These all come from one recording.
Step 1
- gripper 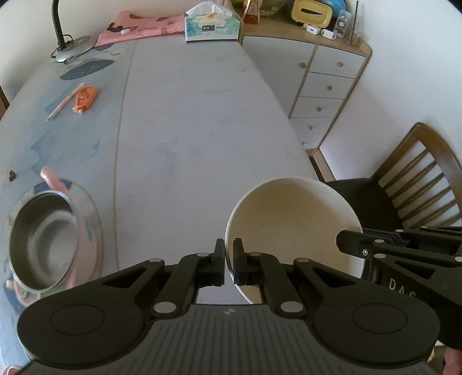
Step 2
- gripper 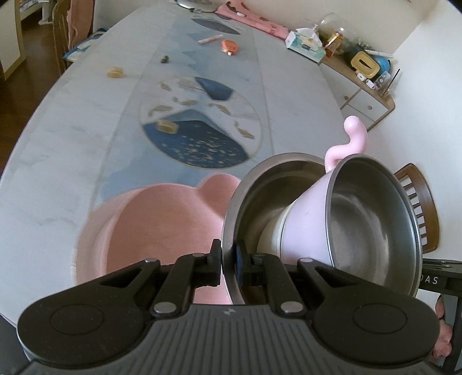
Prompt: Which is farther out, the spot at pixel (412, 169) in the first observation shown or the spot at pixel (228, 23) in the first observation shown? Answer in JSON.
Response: {"estimate": "spot at pixel (412, 169) in the first observation shown"}

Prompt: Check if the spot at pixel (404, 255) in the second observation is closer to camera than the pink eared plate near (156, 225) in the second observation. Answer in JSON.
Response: {"estimate": true}

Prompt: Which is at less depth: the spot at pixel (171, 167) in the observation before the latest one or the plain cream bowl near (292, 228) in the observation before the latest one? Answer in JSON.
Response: {"estimate": "plain cream bowl near (292, 228) in the observation before the latest one"}

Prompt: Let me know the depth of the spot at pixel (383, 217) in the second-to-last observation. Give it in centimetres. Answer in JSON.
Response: {"estimate_cm": 67.4}

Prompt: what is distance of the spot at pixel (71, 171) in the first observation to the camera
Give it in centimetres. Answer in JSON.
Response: {"estimate_cm": 29.5}

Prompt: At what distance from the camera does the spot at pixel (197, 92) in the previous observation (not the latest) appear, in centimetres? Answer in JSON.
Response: {"estimate_cm": 40.7}

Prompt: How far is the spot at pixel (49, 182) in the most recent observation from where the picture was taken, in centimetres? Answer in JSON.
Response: {"estimate_cm": 24.0}

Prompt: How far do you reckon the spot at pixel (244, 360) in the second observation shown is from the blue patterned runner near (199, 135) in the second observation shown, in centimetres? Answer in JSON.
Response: {"estimate_cm": 36.5}

